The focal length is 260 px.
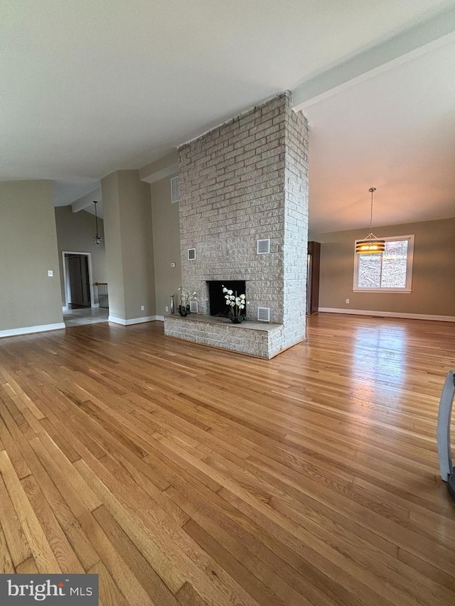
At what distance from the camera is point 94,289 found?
9.84m

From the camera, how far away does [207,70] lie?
2832 mm

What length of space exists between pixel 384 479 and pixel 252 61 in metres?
3.90

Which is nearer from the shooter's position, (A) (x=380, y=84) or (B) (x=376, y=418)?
(B) (x=376, y=418)

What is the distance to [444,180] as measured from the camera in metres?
4.82

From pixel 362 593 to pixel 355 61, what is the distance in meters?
4.38

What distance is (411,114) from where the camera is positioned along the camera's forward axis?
138 inches

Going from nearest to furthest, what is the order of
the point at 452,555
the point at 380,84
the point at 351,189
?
the point at 452,555, the point at 380,84, the point at 351,189

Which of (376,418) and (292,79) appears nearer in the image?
(376,418)

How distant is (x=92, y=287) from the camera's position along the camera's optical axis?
978cm

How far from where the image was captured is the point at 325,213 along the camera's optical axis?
6684 mm

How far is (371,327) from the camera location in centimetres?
555

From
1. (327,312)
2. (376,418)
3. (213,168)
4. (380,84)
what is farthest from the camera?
(327,312)

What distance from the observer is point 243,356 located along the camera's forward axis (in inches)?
140

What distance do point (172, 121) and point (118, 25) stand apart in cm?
165

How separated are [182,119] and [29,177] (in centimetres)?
367

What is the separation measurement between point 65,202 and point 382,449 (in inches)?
401

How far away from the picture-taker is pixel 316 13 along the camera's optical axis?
2.28 metres

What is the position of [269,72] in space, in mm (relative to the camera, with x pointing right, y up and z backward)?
(491, 2682, -2965)

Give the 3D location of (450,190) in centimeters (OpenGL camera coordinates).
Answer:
(445, 226, -510)

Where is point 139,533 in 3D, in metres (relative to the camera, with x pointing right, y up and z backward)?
(-0.39, -1.02, -1.13)

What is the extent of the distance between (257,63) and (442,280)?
6331 mm
